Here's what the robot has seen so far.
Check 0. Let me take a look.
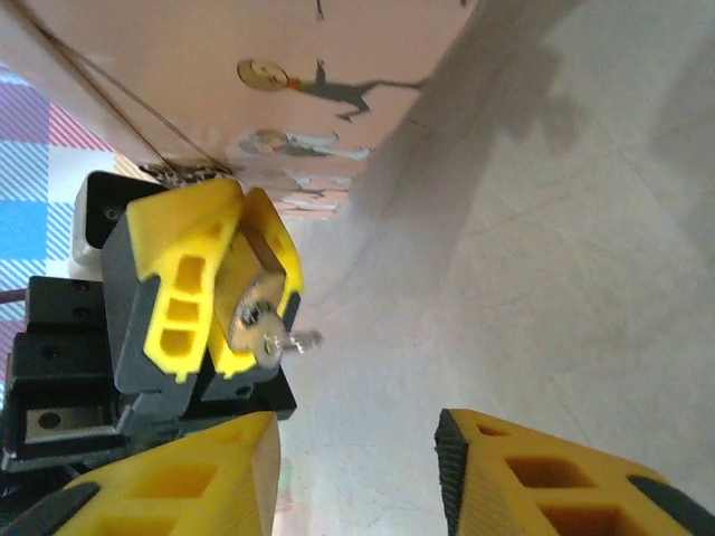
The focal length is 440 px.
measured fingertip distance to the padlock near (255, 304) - 2 inches.
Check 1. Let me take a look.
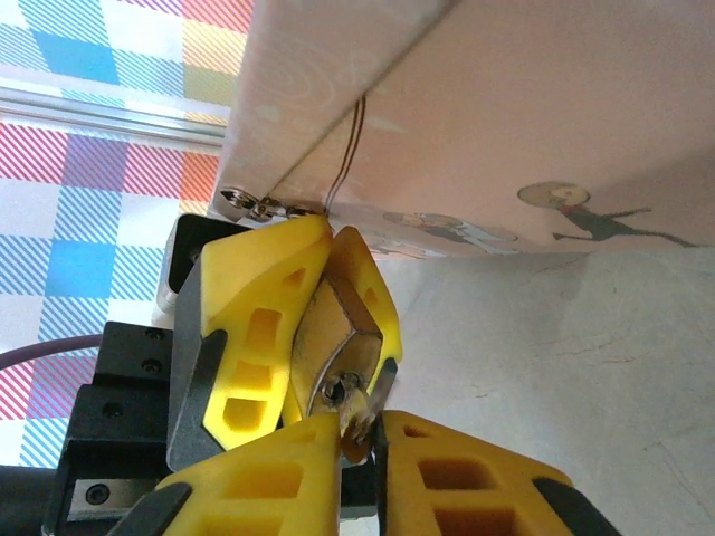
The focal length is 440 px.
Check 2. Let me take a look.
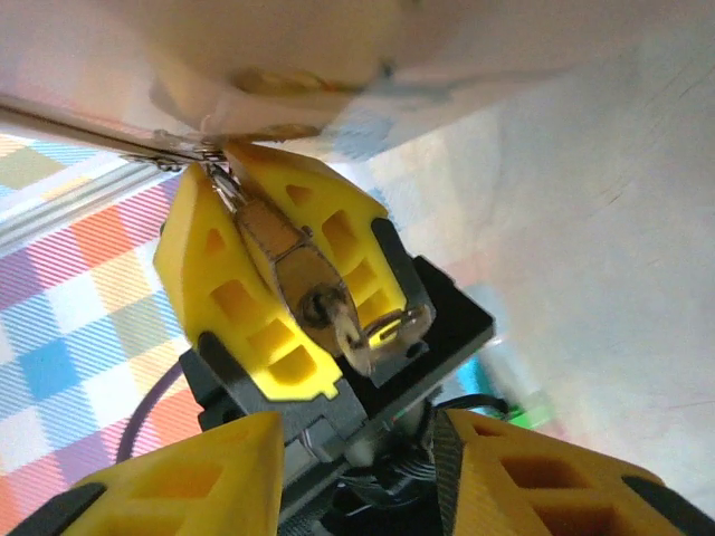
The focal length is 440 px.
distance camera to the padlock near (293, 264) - 3 inches.
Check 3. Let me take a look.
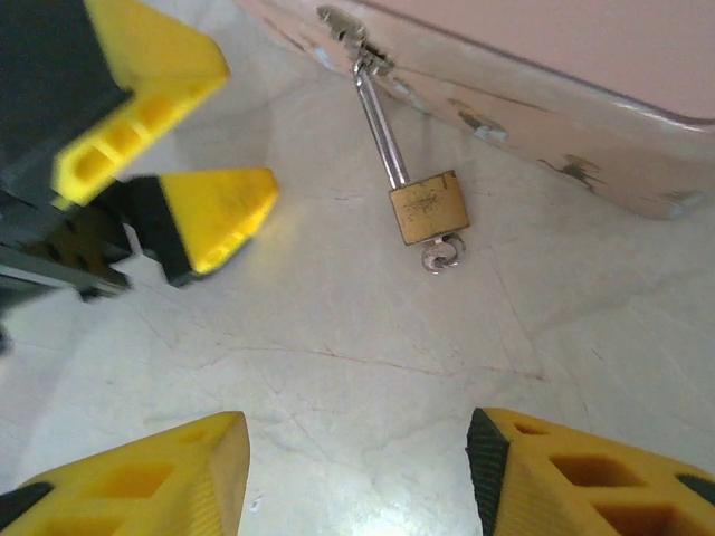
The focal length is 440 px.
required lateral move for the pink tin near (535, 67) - Right.
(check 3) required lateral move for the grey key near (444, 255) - Right.
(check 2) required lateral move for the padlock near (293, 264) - Left.
